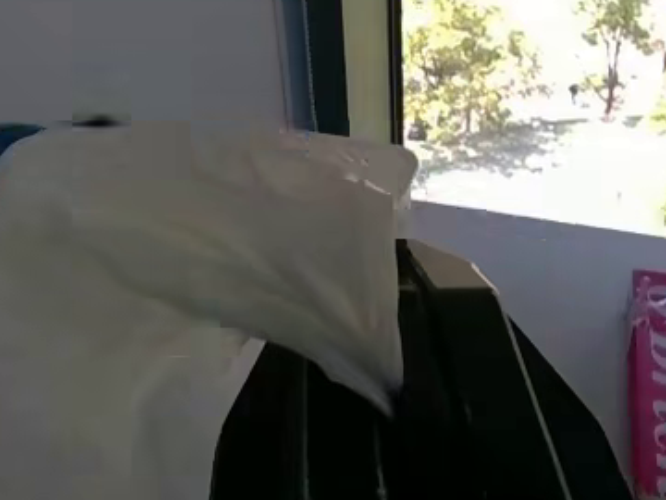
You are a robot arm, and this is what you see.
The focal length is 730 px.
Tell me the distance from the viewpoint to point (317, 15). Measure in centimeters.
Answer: 75.6 centimeters
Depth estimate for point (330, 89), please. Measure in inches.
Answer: 31.2 inches
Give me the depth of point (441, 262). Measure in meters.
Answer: 0.073 meters
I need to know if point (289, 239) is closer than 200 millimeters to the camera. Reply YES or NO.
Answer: YES
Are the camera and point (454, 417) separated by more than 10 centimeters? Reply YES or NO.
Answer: NO
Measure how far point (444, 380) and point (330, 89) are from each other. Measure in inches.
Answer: 29.7 inches
